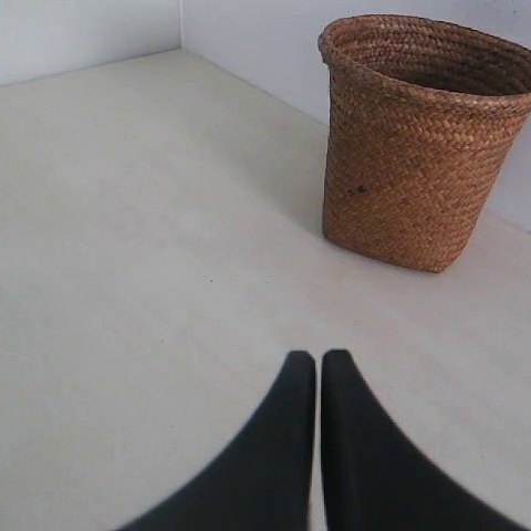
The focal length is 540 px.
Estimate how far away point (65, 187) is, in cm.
72.4
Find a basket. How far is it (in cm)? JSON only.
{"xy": [427, 145], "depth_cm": 53.9}
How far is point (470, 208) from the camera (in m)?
0.608
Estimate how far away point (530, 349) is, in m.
0.586
